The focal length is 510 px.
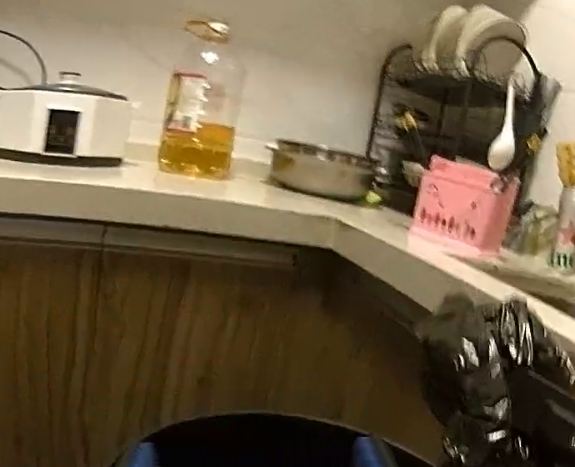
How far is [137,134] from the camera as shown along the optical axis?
117.1 cm

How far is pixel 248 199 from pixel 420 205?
0.280 m

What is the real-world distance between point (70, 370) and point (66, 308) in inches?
3.99

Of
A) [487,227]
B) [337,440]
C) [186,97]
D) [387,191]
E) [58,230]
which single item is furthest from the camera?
[387,191]

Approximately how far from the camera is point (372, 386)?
647 mm

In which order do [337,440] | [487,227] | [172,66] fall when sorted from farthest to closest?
[172,66] → [487,227] → [337,440]

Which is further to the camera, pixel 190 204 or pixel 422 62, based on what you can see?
pixel 422 62

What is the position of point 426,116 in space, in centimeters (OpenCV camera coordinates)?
(36.2, -31.5, 128.2)

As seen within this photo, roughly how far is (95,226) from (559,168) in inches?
34.10

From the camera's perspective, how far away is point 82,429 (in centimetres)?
71.8

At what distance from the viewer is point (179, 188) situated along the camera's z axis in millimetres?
771

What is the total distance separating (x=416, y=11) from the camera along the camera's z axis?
1365 mm

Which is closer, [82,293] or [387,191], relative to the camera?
[82,293]

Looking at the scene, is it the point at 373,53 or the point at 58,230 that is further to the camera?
the point at 373,53

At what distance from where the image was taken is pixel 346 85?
4.413ft

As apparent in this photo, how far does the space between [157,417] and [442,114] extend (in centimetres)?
109.6

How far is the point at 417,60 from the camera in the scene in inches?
47.12

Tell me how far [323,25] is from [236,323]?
887 mm

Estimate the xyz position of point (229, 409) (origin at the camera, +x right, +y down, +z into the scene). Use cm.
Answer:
(-9.6, 29.0, 80.5)

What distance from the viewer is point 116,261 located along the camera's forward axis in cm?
68.8

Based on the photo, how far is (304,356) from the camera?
2.657 feet

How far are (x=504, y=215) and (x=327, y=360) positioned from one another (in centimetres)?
36.7

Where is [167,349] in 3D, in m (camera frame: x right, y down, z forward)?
(-0.183, 0.174, 0.742)
